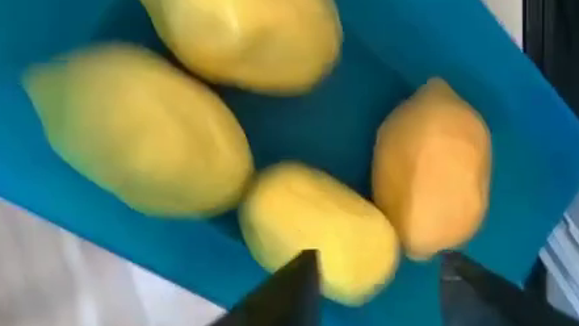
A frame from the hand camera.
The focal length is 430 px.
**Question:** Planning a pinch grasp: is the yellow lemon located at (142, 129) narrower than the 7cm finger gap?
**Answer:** Yep.

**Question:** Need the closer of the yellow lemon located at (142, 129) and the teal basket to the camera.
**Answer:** The yellow lemon.

